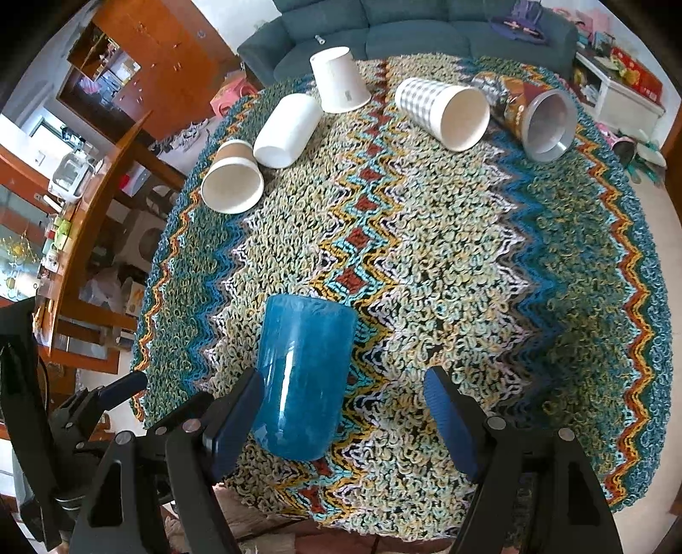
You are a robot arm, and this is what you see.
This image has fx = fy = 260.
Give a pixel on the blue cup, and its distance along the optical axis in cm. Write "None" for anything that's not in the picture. <304, 374>, 14.1 centimeters
